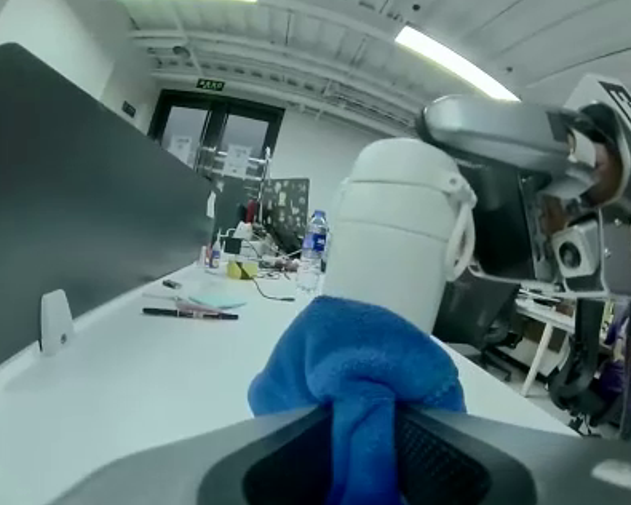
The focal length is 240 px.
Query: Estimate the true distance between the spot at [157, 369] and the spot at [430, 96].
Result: I get 3404mm.
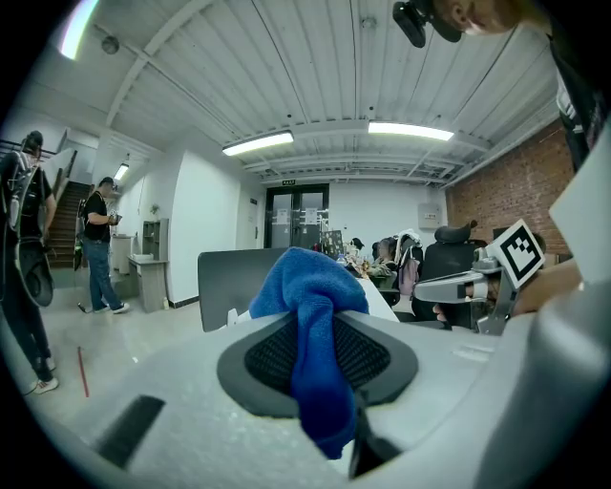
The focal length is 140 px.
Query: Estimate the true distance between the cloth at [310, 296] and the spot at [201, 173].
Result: I get 2905mm.
